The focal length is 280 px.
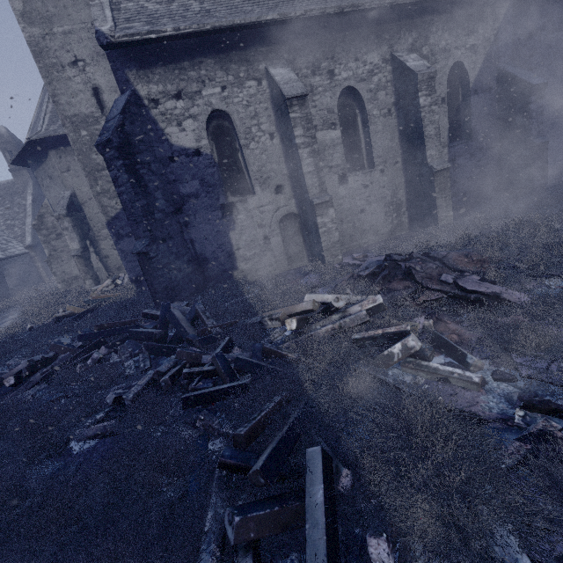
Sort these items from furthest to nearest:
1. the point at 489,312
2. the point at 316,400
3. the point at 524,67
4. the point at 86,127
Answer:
1. the point at 524,67
2. the point at 86,127
3. the point at 489,312
4. the point at 316,400

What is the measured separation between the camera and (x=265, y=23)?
7.73m

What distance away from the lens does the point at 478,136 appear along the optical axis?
10.8 meters

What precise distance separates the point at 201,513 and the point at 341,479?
4.37 feet

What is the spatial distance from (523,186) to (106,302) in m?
16.8

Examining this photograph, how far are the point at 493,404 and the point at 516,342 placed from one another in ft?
3.41

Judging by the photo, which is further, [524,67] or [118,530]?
[524,67]

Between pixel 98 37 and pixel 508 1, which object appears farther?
pixel 508 1

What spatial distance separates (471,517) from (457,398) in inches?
56.8

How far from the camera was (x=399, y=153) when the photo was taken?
10164 mm

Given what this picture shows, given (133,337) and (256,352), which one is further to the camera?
(133,337)

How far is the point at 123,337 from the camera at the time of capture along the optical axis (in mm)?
7305

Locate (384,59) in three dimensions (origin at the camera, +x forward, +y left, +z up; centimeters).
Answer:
(922, -339, 727)

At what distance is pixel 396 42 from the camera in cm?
918

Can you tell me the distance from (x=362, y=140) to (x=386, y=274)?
6462 mm

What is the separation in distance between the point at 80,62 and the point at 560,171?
775 inches

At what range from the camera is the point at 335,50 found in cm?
877

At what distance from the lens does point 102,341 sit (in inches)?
268

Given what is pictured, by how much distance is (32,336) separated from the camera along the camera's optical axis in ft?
29.8

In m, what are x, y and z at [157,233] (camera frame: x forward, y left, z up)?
(7.95, 3.52, 1.35)

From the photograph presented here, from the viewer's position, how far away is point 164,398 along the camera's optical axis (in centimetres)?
468

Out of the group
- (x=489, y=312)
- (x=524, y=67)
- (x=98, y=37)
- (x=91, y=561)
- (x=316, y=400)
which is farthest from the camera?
(x=524, y=67)

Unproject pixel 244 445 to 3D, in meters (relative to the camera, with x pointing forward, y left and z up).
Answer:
(2.99, 0.40, -1.74)
